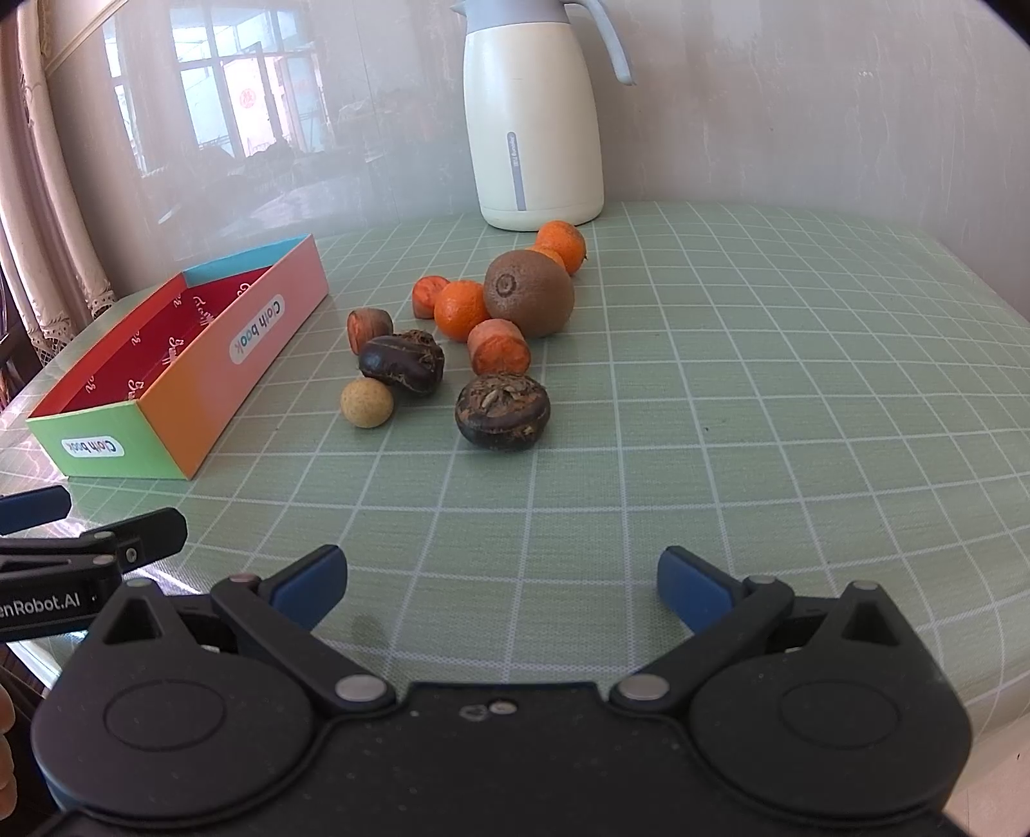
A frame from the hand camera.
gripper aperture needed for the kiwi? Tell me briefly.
Probably around 2.0 inches.
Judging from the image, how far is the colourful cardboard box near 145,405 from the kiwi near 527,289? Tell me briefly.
Just about 8.2 inches.
